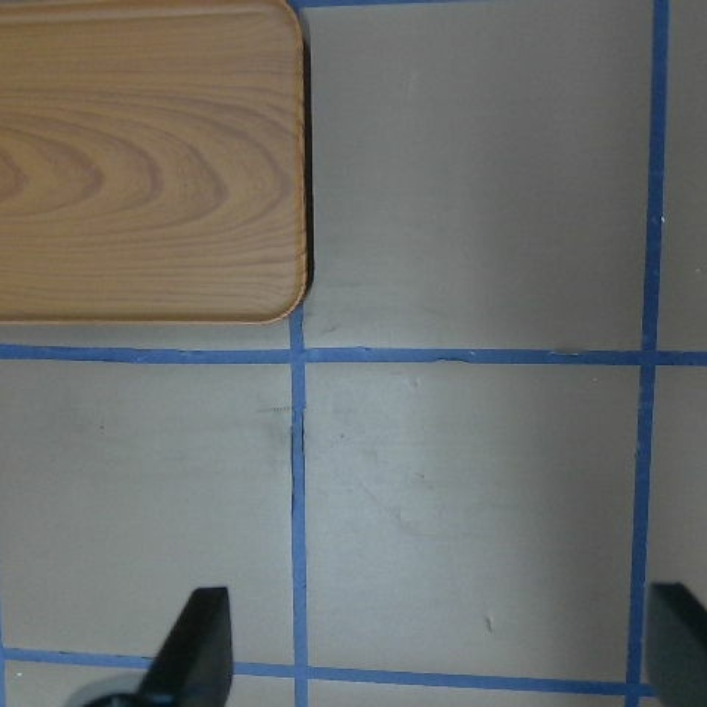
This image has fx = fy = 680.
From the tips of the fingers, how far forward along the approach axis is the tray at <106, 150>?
33.8 cm
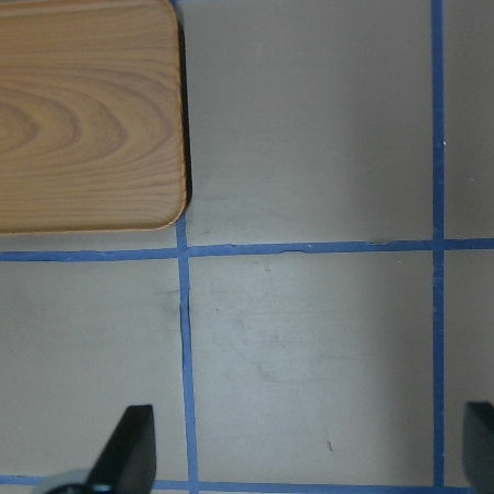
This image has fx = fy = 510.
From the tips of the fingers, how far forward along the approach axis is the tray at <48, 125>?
34.7 cm
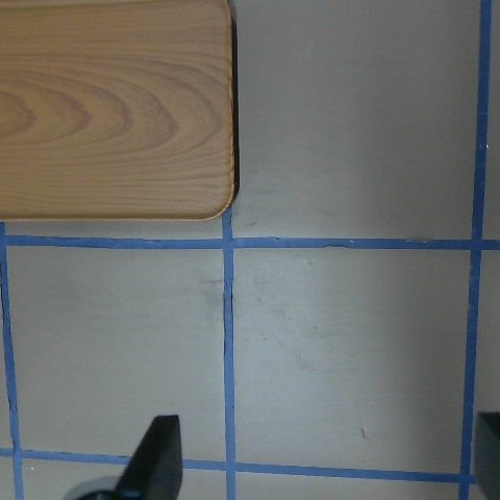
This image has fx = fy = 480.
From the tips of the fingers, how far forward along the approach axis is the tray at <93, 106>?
33.6 cm
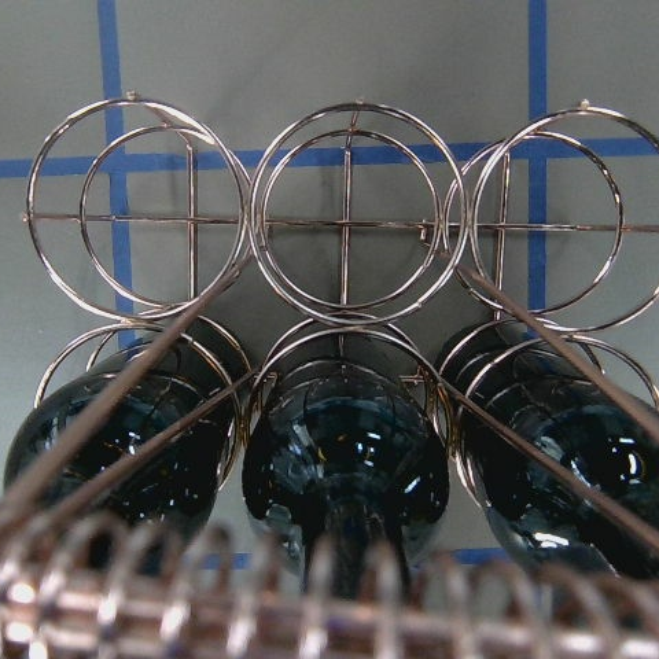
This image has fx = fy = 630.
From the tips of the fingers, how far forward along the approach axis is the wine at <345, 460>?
3.0 cm
